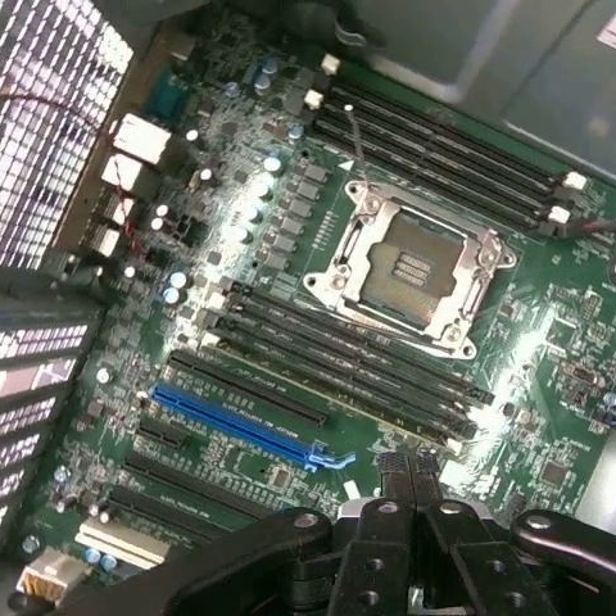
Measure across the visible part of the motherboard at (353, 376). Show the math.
Real size ≈ 29.4 cm
Edge pixels: (105, 268), (588, 479)
Apparent size = √((588 - 105)² + (479 - 268)²) = 527 px
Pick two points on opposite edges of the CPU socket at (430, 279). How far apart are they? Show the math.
Real size ≈ 8.3 cm
Edge pixels: (341, 241), (481, 301)
Apparent size = √((481 - 341)² + (301 - 241)²) = 152 px
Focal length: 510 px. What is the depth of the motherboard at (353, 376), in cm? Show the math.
Distance from the camera = focal length × real size / apparent size = 510 × 29.4 / 527 = 28.5 cm
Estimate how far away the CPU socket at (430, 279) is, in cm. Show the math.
Distance from the camera = focal length × real size / apparent size = 510 × 8.3 / 152 = 27.8 cm
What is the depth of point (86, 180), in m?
0.238
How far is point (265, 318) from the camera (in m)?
0.273
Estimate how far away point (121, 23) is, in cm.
21.7
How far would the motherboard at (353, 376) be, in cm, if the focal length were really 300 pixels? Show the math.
Distance from the camera = focal length × real size / apparent size = 300 × 29.4 / 527 = 16.7 cm
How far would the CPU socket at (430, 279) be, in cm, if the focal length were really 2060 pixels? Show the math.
Distance from the camera = focal length × real size / apparent size = 2060 × 8.3 / 152 = 112.5 cm
